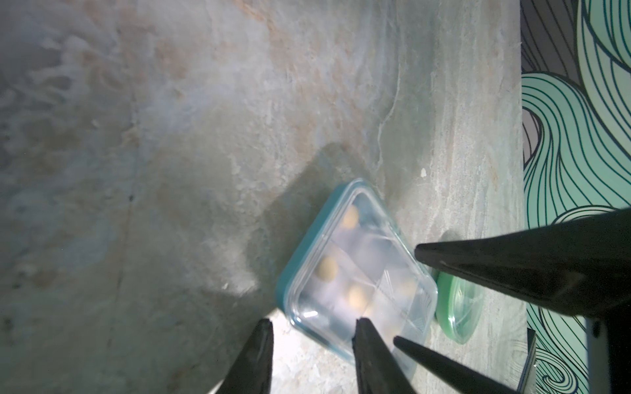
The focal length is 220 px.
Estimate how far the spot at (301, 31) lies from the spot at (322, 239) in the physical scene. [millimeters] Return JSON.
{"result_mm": 95}
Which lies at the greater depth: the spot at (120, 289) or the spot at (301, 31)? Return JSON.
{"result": "spot at (301, 31)"}
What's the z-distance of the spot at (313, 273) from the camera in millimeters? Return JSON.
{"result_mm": 110}
